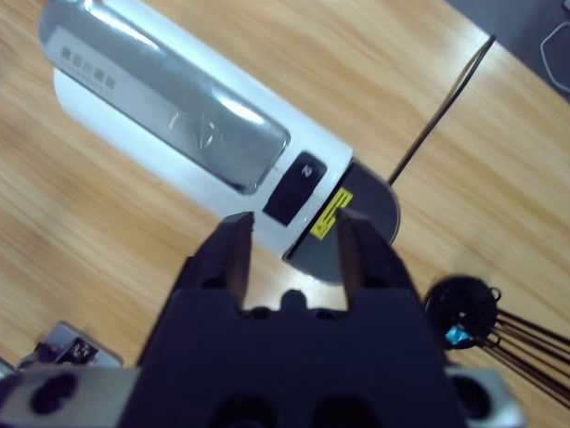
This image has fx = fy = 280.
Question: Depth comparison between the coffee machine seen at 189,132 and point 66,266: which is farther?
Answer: Point 66,266

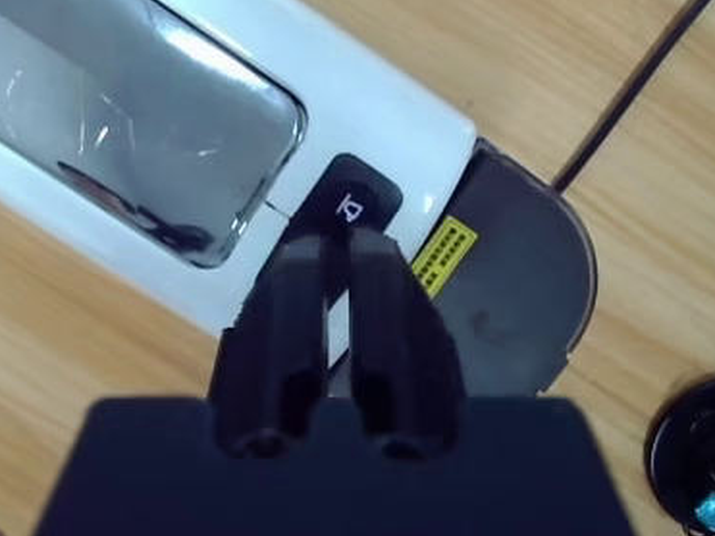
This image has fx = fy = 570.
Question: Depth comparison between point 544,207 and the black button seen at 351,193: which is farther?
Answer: Point 544,207

